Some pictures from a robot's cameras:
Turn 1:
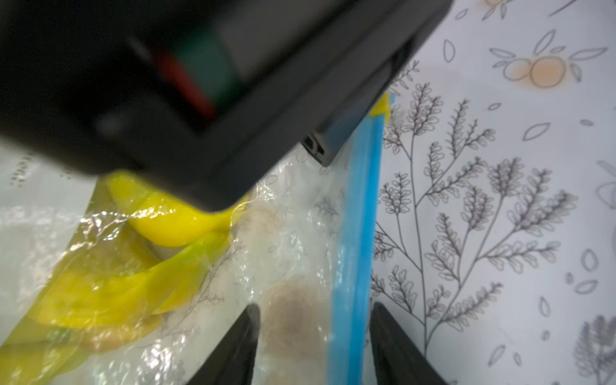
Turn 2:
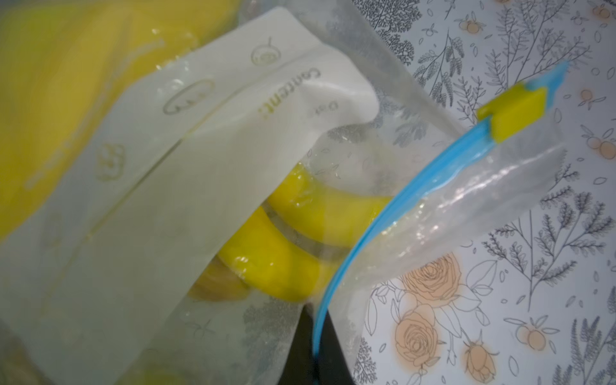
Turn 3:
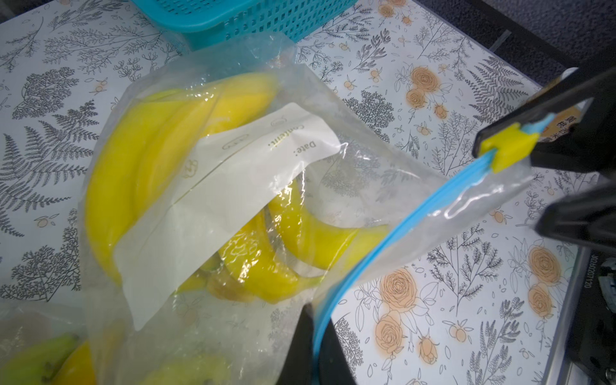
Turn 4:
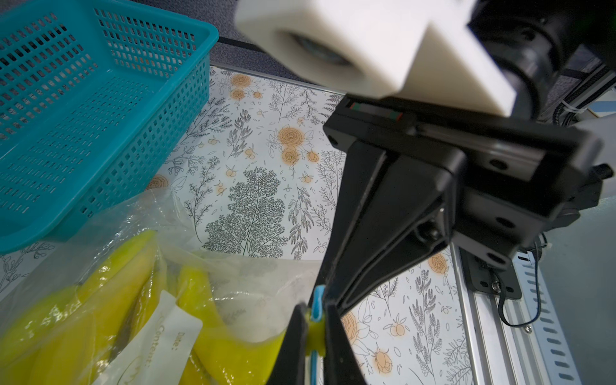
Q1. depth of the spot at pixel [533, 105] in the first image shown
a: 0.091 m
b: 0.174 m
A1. a: 0.091 m

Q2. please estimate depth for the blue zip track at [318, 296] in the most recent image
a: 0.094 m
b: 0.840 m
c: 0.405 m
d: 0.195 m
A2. a: 0.094 m

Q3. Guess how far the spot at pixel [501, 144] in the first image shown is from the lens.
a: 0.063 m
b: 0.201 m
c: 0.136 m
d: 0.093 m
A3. d: 0.093 m

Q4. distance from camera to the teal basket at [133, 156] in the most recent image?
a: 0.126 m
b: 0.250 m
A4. b: 0.250 m

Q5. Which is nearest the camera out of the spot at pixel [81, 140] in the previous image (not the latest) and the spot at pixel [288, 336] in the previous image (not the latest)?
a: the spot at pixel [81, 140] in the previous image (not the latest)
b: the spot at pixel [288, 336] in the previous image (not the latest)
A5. b: the spot at pixel [288, 336] in the previous image (not the latest)

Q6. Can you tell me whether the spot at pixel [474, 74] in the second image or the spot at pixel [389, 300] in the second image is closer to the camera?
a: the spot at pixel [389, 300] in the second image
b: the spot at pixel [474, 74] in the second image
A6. a: the spot at pixel [389, 300] in the second image

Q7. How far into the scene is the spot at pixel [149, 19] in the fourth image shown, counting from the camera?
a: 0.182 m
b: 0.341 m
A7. b: 0.341 m

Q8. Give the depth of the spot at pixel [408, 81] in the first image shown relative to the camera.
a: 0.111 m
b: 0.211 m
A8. a: 0.111 m

